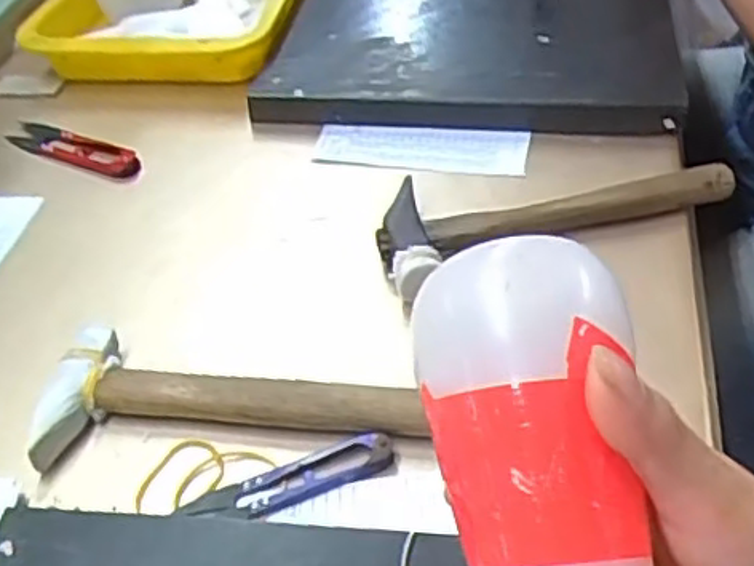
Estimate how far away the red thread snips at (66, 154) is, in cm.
63.5
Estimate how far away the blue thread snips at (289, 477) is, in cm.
42.1
